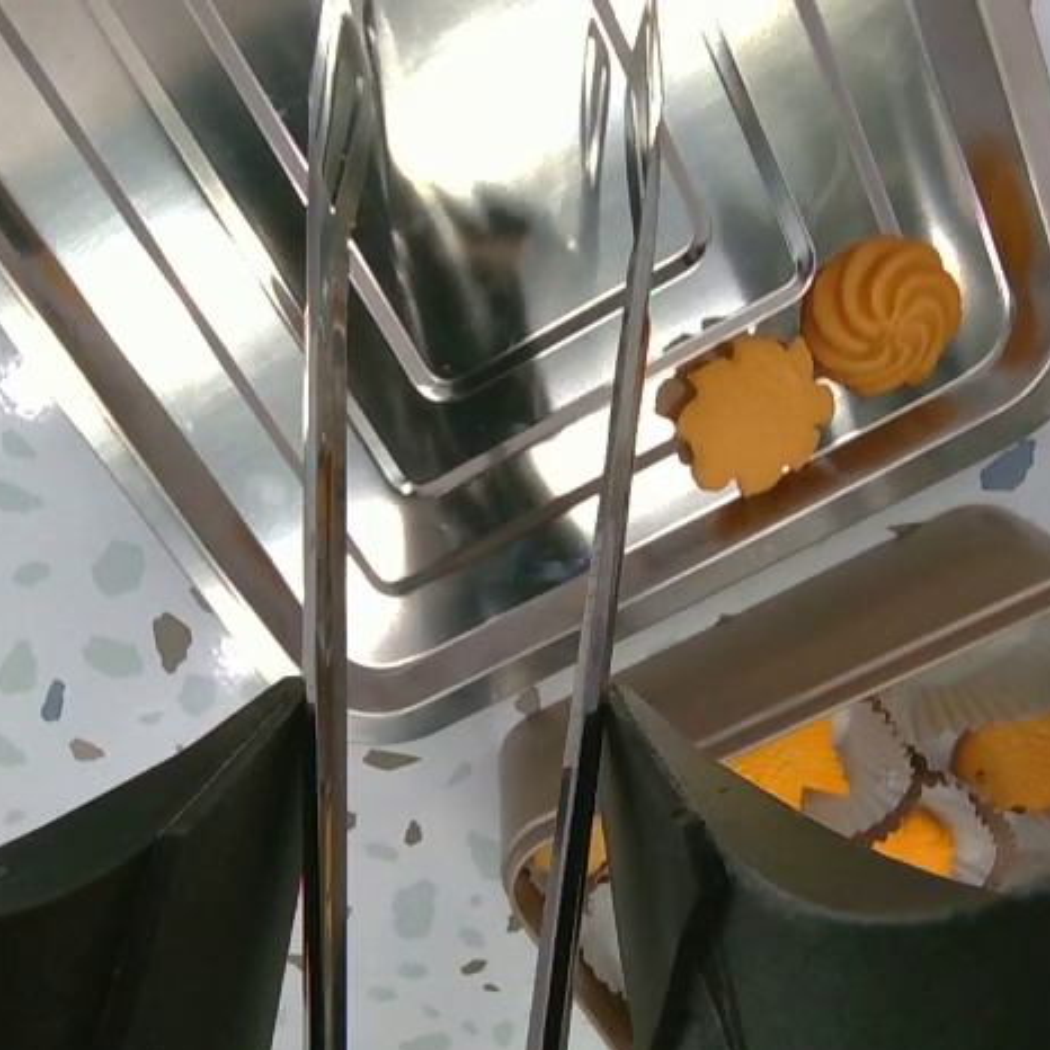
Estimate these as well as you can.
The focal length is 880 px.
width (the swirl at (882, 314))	40 mm
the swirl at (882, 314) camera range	227 mm
